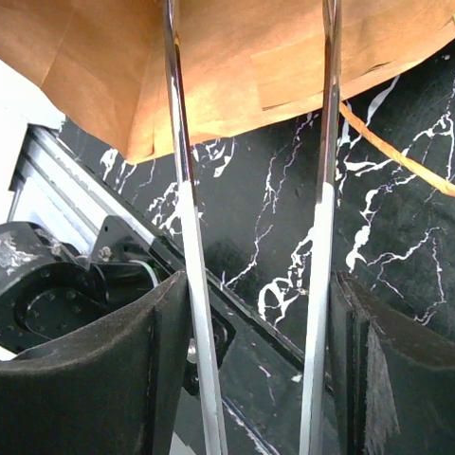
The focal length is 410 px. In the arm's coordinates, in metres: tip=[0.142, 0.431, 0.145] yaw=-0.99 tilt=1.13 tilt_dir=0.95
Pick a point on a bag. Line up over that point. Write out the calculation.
Bag: pixel (81, 45)
Where the gripper would land: (391, 281)
Error right in the picture ≈ -0.129 m
Error up in the picture ≈ 0.136 m
Picture right, in the arm's axes = (cos(yaw), sin(yaw)) = (cos(-0.99), sin(-0.99)) = (0.549, -0.836)
Picture up, in the arm's axes = (-sin(yaw), cos(yaw)) = (0.836, 0.549)
Move = error right × picture right + error up × picture up = -0.129 × (0.549, -0.836) + 0.136 × (0.836, 0.549) = (0.043, 0.183) m
New position = tip + move = (0.142, 0.431) + (0.043, 0.183) = (0.185, 0.614) m
Distance to move = √(0.043² + 0.183²) = 0.188 m
Lined up before the move (within 0.02 m)? 0.188 ≥ 0.02, so no
